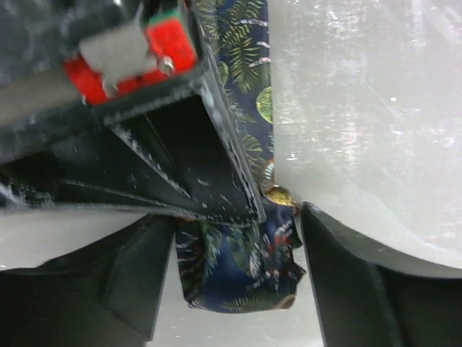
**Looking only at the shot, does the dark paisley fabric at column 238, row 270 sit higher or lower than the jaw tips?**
Lower

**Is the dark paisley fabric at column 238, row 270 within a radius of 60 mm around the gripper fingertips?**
Yes

